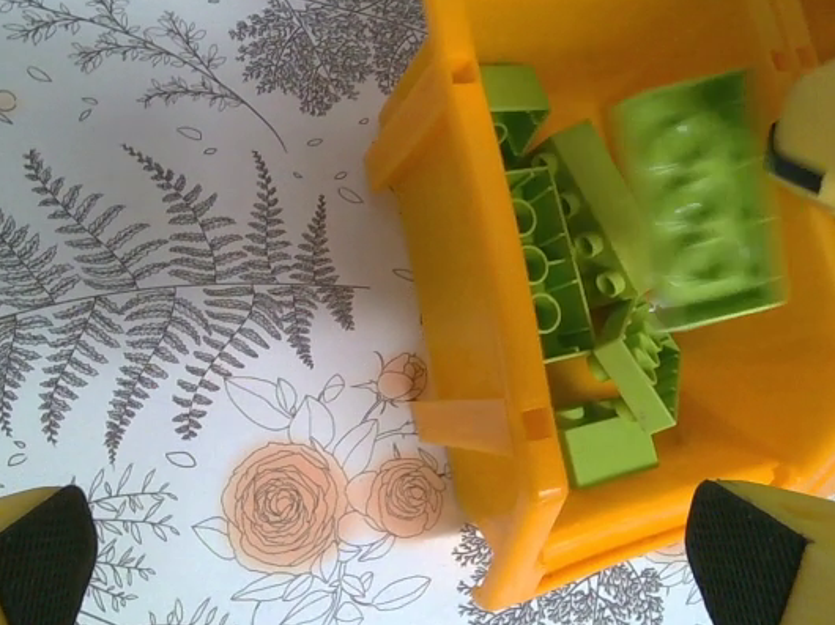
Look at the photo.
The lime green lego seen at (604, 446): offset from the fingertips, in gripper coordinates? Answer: 70 mm right; 59 mm down; 85 mm forward.
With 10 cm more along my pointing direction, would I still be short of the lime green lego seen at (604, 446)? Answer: No.
